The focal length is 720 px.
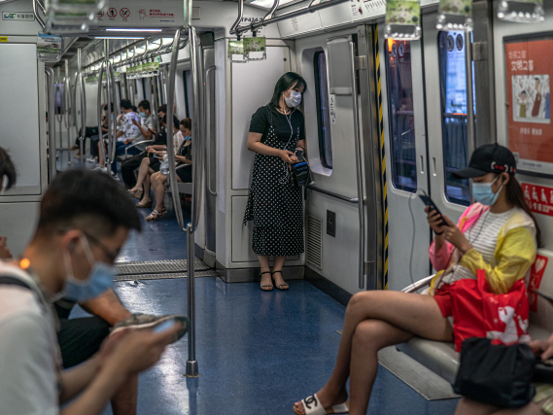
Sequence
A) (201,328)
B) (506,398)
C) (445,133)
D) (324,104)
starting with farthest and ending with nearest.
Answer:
1. (324,104)
2. (201,328)
3. (445,133)
4. (506,398)

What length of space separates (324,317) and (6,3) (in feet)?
11.9

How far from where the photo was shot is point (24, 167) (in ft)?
20.3

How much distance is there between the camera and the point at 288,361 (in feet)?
14.7

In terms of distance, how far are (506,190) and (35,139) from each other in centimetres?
435

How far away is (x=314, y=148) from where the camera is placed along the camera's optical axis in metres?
6.27

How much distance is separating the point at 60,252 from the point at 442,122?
3119mm

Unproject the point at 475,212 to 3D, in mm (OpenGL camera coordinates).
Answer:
(939, -23, -3392)

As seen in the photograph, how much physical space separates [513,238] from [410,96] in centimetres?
178

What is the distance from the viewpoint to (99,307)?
2976mm

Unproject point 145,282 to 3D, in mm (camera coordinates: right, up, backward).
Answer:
(-1184, -675, -6459)

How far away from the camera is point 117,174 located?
14.6 meters

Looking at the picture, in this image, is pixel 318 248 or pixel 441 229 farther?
pixel 318 248

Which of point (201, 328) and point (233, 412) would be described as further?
point (201, 328)

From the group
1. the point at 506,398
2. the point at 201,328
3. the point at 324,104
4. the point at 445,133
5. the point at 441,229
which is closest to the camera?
the point at 506,398

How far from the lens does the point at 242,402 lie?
3830mm

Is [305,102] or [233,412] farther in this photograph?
[305,102]

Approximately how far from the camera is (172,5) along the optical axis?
5.85 m

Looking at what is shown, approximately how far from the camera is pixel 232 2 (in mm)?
6160

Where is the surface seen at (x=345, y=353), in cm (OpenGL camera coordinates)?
(33, -70, -346)

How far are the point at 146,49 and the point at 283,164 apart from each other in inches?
227

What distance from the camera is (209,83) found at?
22.2 ft

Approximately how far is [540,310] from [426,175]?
4.69 feet
